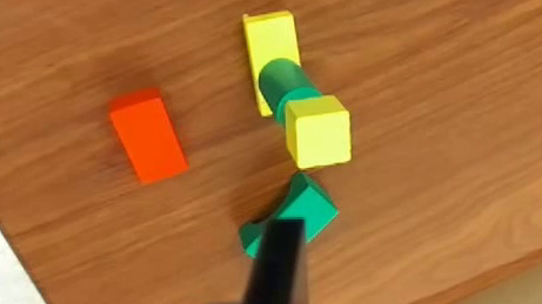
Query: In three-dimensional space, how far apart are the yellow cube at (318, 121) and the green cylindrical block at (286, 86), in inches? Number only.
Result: 1.8
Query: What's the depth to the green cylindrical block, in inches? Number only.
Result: 19.8
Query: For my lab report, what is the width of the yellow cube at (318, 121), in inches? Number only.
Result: 1.4
